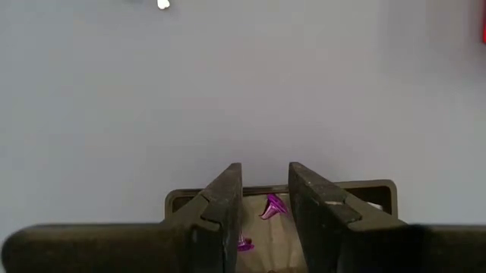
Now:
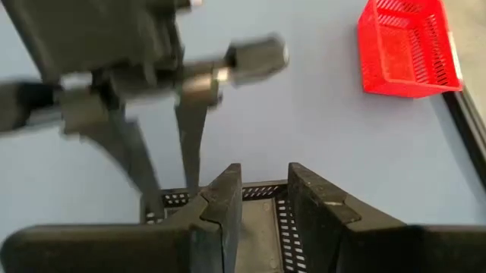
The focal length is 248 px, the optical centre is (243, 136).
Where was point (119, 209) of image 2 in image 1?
[135, 195]
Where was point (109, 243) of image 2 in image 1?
on the gripper
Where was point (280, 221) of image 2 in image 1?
hidden
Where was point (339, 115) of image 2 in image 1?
[438, 78]
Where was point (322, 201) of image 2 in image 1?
on the gripper
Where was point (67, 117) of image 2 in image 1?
moved
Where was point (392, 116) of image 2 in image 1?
out of view
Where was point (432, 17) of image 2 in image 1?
out of view
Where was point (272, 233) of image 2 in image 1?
hidden
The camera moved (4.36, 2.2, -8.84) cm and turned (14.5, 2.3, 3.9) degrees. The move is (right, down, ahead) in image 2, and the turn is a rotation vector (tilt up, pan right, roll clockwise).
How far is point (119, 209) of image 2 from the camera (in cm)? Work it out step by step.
Same point in image 1: (135, 195)
Lens distortion: small
Without the rotation = (135, 195) rotated by (-14.5, -2.3, -3.9) degrees = (118, 278)
Parallax in y = 278 - 209 = 69 px
Pixels from centre = 278 - 136 = 142 px
Depth = (focal length * move down - pixels from centre * move ahead) / parallax = (248 * 2.2 - 142 * (-8.84)) / 69 = (545.6 - (-1255.28)) / 69 = 1800.88 / 69 = 26.1 cm
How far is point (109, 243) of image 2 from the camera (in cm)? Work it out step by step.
Same point in image 1: it moves with the camera, so can't triangulate
Depth ~ 3.4 cm
